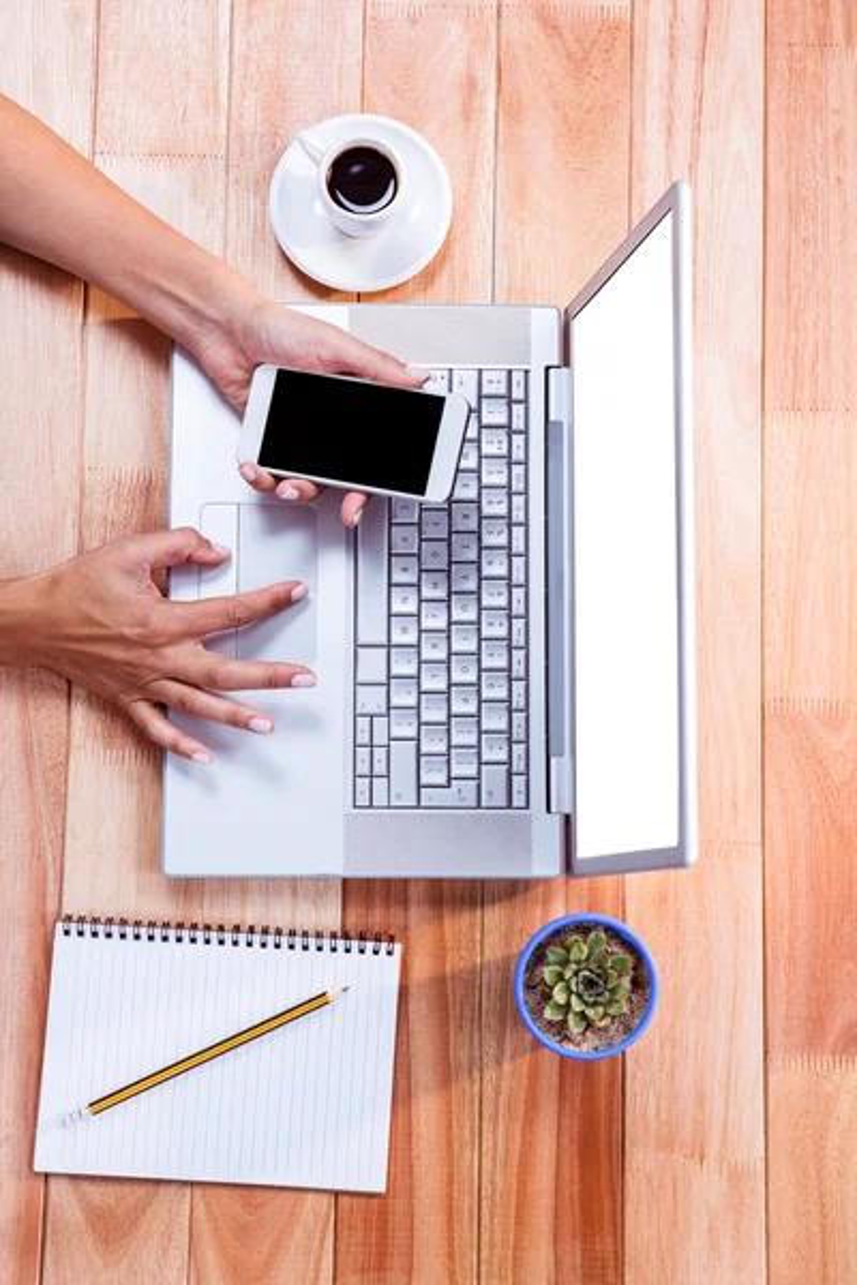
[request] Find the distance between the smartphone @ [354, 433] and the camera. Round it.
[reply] 104 cm
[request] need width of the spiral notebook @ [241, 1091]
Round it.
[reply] 21 cm
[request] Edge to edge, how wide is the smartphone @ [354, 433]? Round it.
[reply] 6 cm
